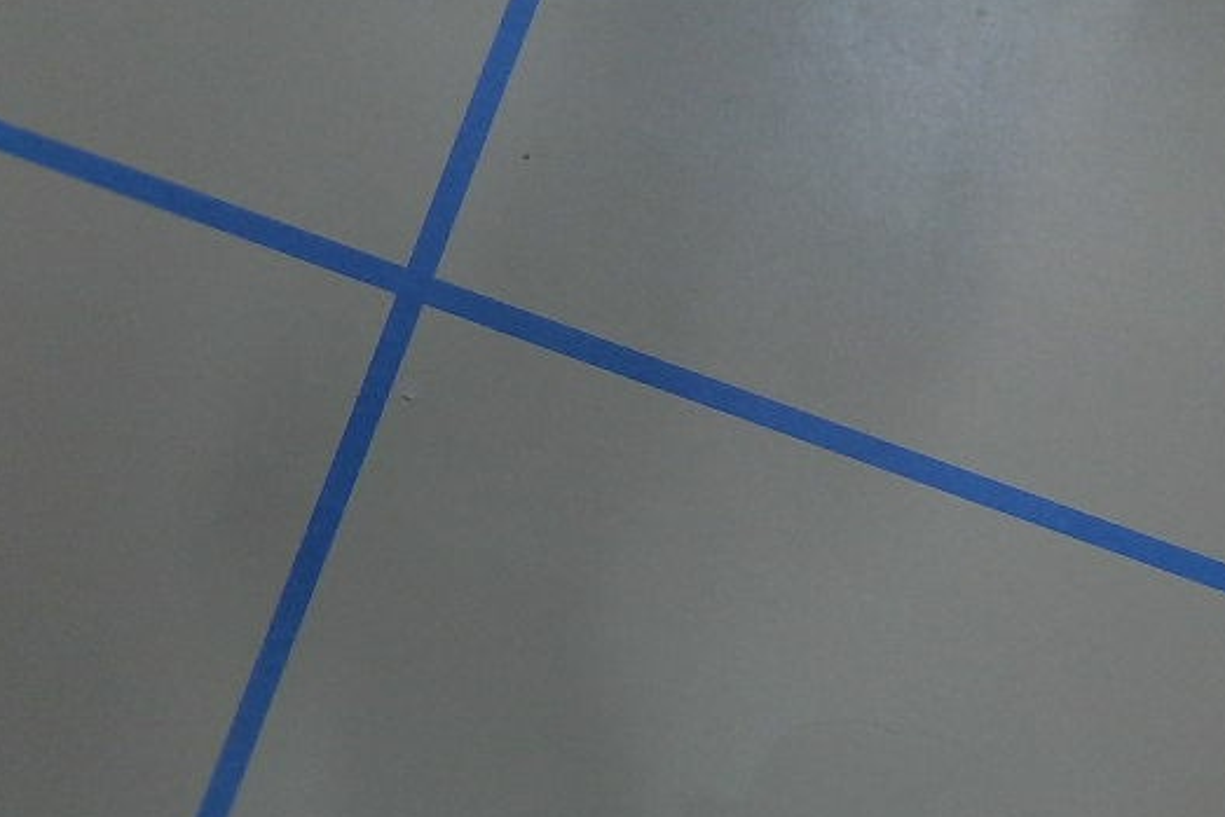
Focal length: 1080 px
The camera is 38.4 centimeters above the work surface.
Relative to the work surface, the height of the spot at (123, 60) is 0.0 centimeters.
